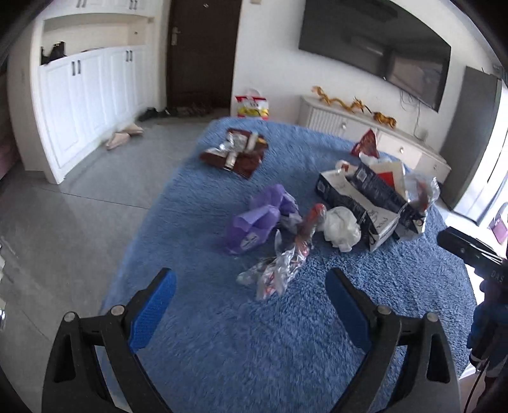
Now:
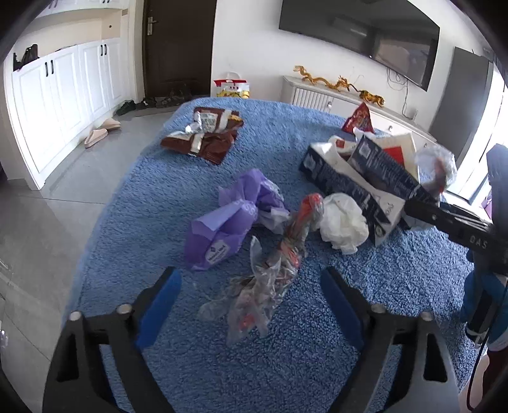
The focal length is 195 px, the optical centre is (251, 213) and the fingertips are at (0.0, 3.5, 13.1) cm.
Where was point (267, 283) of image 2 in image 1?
[285, 261]
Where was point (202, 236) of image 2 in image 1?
[240, 228]
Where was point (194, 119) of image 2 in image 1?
[226, 138]
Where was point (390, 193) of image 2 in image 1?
[386, 209]
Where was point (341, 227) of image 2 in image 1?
[339, 231]
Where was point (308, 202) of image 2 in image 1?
[315, 210]
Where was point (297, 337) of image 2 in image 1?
[303, 306]
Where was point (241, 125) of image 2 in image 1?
[266, 147]
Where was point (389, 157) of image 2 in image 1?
[382, 180]
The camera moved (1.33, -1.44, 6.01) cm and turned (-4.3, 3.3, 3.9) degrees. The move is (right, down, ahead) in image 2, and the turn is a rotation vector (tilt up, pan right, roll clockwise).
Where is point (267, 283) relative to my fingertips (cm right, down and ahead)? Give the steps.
Same point in image 1: (285, 261)
Lens distortion: small
Corrected for the turn = (285, 261) rotated by (4.3, -3.3, -3.9) degrees = (276, 243)
Shift in y = 243 - 283 = -40 px
Pixels from centre = 243 - 213 = 30 px
Depth = (focal length * move down - pixels from centre * move ahead) / shift = (195 * (-1.44) - 30 * 6.01) / (-40) = (-280.8 - 180.3) / (-40) = -461.1 / (-40) = 11.5 cm
Right of the camera: about 1.0 cm
Down from the camera: about 4.3 cm
Offset = (right, down, depth) - fingertips = (1.0, 4.3, 11.5) - (0.0, 3.5, 13.1) = (1.0, 0.8, -1.6) cm
Between the fingers? yes
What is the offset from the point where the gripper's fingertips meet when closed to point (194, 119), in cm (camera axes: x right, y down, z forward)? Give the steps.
Same point in image 1: (226, 138)
Lens distortion: too large to triangulate
Depth: about 26.5 cm
Right of the camera: about -8.7 cm
Down from the camera: about -14.5 cm
Offset = (right, down, depth) - fingertips = (-8.7, -14.5, 26.5) - (0.0, 3.5, 13.1) = (-8.7, -18.0, 13.4) cm
Between the fingers? no
